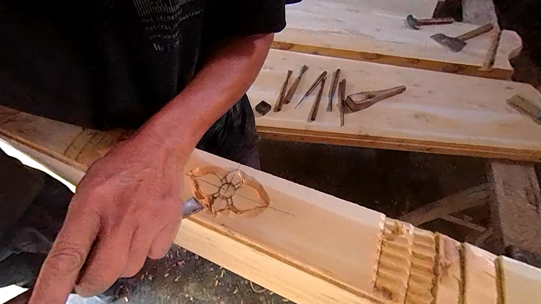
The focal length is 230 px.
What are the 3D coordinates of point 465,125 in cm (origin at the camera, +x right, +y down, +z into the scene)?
(79.9, -10.9, 94.5)

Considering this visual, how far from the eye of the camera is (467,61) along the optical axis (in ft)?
3.946

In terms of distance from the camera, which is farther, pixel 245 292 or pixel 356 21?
pixel 356 21

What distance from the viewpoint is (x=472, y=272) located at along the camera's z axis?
0.193 m

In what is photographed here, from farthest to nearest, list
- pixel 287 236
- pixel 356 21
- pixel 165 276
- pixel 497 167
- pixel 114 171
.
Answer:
1. pixel 356 21
2. pixel 165 276
3. pixel 497 167
4. pixel 287 236
5. pixel 114 171

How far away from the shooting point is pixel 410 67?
44.61 inches

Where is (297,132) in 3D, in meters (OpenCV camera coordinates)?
(0.107, -0.078, 0.899)

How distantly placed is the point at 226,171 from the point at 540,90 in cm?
158.4

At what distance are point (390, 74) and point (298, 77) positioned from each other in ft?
1.469

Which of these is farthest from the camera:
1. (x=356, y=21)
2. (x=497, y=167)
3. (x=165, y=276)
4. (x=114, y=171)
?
(x=356, y=21)

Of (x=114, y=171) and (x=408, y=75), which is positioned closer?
(x=114, y=171)

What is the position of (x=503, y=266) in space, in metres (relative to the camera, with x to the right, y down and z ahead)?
(0.193, 0.095, 0.191)

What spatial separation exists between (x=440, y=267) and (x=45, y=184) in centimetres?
80.6

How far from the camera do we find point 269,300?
1099 mm

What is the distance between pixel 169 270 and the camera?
1.145m

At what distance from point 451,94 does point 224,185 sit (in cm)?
118.9

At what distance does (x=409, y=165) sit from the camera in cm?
141.9

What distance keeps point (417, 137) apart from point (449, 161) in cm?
50.1

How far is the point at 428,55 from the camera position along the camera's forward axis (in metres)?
1.206

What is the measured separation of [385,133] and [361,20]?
2.712ft

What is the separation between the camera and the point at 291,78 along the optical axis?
3.455ft

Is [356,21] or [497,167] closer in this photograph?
[497,167]

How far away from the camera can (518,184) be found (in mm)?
914
